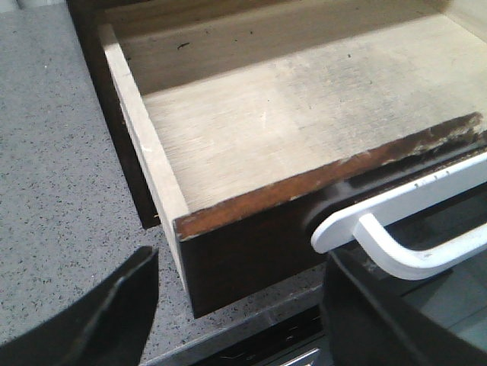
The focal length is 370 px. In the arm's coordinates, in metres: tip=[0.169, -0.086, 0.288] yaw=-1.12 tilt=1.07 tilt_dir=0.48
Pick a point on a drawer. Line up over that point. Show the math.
Drawer: at (251, 244)
Going straight down, the gripper lands at: (243, 350)
Error right in the picture ~ 0.003 m
Error up in the picture ~ 0.023 m
Picture right, in the arm's axes = (cos(yaw), sin(yaw)) = (cos(-1.12), sin(-1.12)) = (0.436, -0.900)
Picture up, in the arm's axes = (-sin(yaw), cos(yaw)) = (0.900, 0.436)
Move = error right * picture right + error up * picture up = 0.003 * (0.436, -0.900) + 0.023 * (0.900, 0.436) = (0.022, 0.007) m
Goal = tip + move = (0.169, -0.086) + (0.022, 0.007) = (0.191, -0.079) m
Distance to move = sqrt(0.022**2 + 0.007**2) = 0.023 m
Lined up to begin with (within 0.02 m)? 0.023 >= 0.02, so no
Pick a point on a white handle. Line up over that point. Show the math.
White handle: at (416, 261)
Going straight down, the gripper lands at: (243, 350)
Error right in the picture ~ 0.067 m
Error up in the picture ~ 0.019 m
Picture right, in the arm's axes = (cos(yaw), sin(yaw)) = (cos(-1.12), sin(-1.12)) = (0.436, -0.900)
Picture up, in the arm's axes = (-sin(yaw), cos(yaw)) = (0.900, 0.436)
Move = error right * picture right + error up * picture up = 0.067 * (0.436, -0.900) + 0.019 * (0.900, 0.436) = (0.046, -0.052) m
Goal = tip + move = (0.169, -0.086) + (0.046, -0.052) = (0.215, -0.138) m
Distance to move = sqrt(0.046**2 + (-0.052)**2) = 0.069 m
Lined up to begin with (within 0.02 m)? 0.069 >= 0.02, so no
